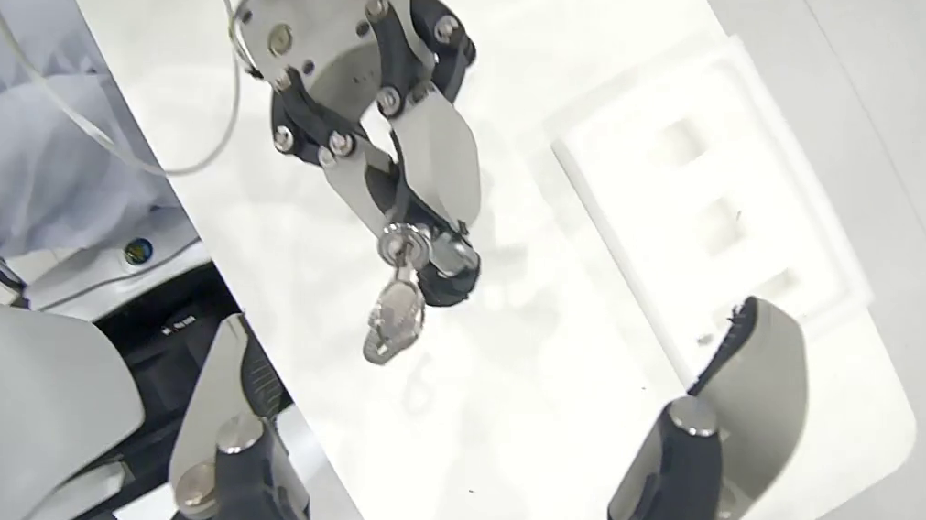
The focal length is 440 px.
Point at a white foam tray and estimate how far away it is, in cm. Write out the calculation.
Position in the image: (714, 194)
Edges: (619, 266), (806, 161)
Size in the image = √((806 - 619)² + (266 - 161)²) = 214 px
Actual size ≈ 21.8 cm
Depth = focal length · actual size / size in the image = 440 · 21.8 / 214 = 44.8 cm
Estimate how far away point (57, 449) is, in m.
0.35
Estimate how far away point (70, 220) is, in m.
0.61
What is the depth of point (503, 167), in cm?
46.3
